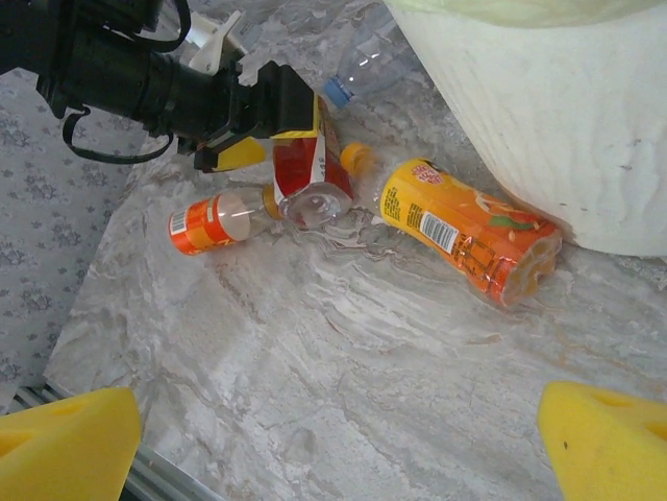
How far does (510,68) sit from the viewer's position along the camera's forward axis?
13.5 centimetres

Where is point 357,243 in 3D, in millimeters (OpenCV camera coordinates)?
(22, -7, 397)

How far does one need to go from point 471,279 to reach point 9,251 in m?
0.695

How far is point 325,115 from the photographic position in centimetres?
43.7

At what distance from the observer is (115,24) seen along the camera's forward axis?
10.64 inches

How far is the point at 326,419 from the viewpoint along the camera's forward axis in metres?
0.350

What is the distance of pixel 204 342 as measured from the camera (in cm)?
46.3

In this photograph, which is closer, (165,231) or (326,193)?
(326,193)

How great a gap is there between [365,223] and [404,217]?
0.085 m

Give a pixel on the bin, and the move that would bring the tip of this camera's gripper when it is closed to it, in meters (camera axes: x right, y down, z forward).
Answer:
(542,115), offset (0.077, -0.087, 0.059)

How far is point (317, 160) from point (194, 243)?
0.180 m

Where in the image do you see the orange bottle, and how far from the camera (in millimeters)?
(469, 235), 275 millimeters

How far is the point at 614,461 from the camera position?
7.0cm

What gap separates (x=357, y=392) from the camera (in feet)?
1.126

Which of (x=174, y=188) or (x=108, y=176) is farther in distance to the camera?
(x=108, y=176)

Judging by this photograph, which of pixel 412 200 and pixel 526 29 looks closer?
pixel 526 29

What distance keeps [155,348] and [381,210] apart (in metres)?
0.349

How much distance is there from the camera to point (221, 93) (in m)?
0.322

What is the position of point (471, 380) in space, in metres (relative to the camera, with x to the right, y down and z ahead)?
(0.101, 0.096, 0.300)
